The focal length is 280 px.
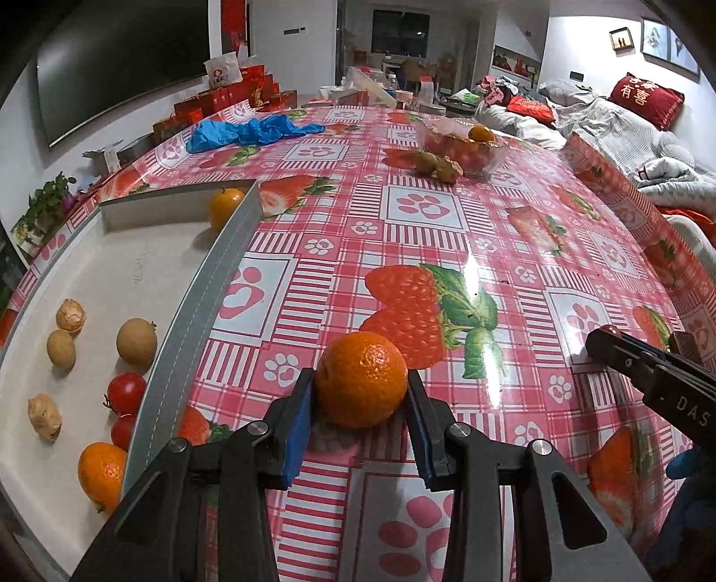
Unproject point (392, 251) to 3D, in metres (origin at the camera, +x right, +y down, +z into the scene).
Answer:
(0.022, -0.038, 0.191)

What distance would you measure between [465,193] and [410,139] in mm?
185

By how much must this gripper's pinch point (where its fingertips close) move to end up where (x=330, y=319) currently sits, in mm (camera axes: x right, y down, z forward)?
(-17, -27, 21)

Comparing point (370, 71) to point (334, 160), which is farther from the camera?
point (370, 71)

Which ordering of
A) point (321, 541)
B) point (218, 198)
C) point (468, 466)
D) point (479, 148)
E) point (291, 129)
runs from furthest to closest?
point (291, 129)
point (479, 148)
point (218, 198)
point (321, 541)
point (468, 466)

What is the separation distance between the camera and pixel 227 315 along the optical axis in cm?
15.0

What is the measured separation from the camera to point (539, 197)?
0.931 feet

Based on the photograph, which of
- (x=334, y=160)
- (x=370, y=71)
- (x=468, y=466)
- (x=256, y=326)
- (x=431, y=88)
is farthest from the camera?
(x=370, y=71)

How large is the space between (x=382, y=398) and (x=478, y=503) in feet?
0.171

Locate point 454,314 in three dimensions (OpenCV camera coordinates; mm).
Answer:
(56, 5, 157)

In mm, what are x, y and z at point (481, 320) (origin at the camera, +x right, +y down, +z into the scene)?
(73, 9, 155)

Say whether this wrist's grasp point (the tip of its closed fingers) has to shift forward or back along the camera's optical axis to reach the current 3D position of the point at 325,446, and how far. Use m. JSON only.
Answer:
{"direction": "back", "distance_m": 0.022}

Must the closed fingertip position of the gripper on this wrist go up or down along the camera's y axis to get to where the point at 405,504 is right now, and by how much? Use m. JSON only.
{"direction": "down", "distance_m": 0.048}

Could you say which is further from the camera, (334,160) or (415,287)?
(334,160)

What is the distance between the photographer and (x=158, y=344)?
0.130 meters

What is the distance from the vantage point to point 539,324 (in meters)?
0.155

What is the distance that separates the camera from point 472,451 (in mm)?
65

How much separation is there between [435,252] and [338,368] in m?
0.130

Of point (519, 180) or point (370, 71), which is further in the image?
point (370, 71)

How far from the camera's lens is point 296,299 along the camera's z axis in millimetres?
159

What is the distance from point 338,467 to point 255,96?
2768 millimetres

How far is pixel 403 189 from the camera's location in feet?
0.830

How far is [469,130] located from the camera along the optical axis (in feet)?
0.977

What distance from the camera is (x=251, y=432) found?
7.3cm

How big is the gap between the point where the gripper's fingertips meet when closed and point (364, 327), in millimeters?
30

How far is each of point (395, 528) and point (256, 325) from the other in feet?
0.408

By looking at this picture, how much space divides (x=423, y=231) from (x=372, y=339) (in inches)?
5.27
